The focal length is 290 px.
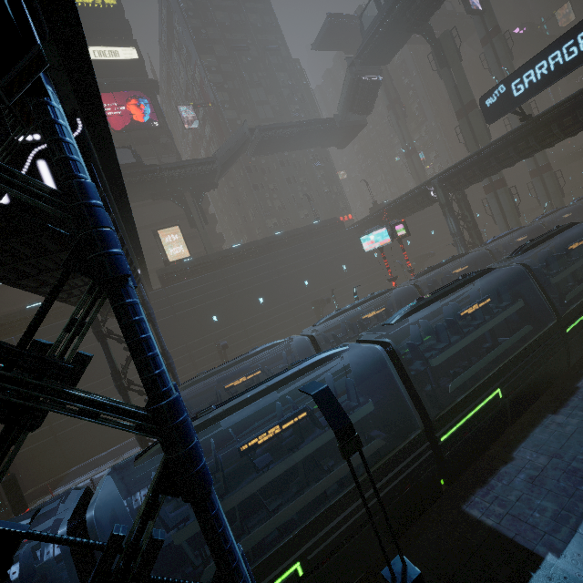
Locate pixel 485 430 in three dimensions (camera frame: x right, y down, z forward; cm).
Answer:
(645, 461, 966)

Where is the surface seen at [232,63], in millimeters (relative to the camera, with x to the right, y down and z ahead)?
(-9713, -37722, 48188)

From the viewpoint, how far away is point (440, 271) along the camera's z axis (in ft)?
74.6

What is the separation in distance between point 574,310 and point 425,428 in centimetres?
961

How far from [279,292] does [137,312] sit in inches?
1184

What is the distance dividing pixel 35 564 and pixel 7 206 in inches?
635

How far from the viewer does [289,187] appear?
47562 mm

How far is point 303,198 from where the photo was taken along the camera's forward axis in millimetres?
48406

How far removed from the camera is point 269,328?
107 feet

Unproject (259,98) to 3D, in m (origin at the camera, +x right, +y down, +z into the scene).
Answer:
(-5.29, -31.52, 47.69)

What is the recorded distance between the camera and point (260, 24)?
169 feet

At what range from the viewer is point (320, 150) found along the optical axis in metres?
52.9

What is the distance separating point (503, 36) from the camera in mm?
35812

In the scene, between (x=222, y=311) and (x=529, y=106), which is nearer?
(x=222, y=311)

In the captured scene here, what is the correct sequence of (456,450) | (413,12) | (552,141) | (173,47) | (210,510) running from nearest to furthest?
(210,510), (456,450), (552,141), (413,12), (173,47)

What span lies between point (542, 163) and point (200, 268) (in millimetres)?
43634

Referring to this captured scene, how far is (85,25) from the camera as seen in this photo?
3947 cm

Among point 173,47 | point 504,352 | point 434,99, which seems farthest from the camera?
point 434,99

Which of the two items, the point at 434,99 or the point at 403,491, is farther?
the point at 434,99

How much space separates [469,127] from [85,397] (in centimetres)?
4152

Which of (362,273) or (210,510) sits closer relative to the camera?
(210,510)

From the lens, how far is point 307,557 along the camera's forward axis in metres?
6.75

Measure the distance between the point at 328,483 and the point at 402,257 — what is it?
3891 cm
